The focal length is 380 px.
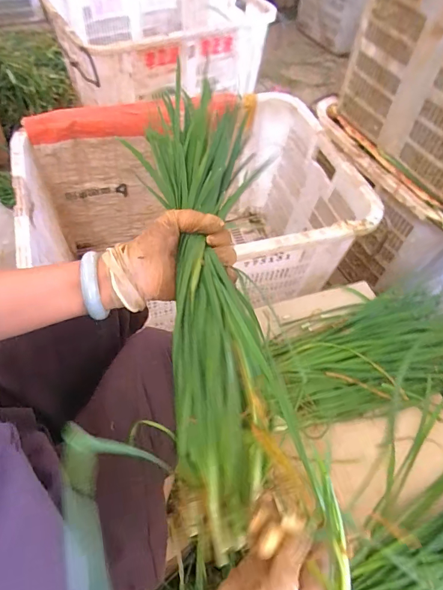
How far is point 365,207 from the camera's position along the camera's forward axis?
783 mm

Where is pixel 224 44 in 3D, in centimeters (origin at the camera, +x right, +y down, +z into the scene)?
(0.7, -83.1, 126.9)

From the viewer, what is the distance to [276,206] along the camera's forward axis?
47.27 inches

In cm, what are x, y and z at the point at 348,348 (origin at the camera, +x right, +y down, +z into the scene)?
(20.9, 8.9, 63.8)

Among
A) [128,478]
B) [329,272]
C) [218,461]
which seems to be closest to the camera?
[218,461]

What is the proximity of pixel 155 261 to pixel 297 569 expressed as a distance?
0.875 ft

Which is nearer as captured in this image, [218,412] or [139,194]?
[218,412]

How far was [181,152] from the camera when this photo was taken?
35.8cm

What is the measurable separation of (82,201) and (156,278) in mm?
716

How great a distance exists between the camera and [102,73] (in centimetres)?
114.8

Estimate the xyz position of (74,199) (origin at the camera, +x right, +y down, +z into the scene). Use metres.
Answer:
(-0.379, -0.245, 0.954)

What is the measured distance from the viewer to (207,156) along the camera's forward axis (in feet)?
1.189

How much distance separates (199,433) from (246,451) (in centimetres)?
4.5

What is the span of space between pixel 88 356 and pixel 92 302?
0.585 ft

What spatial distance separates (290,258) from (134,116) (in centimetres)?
48.6

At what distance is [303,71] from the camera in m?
1.971

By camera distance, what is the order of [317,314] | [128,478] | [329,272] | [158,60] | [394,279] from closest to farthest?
1. [128,478]
2. [317,314]
3. [329,272]
4. [394,279]
5. [158,60]

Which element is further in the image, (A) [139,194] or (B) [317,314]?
(A) [139,194]

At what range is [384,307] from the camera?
0.717 metres

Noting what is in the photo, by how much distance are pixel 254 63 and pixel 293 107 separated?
63.5 centimetres

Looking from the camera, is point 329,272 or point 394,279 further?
point 394,279

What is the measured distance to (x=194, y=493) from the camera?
360mm

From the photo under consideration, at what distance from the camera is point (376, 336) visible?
66.4 cm
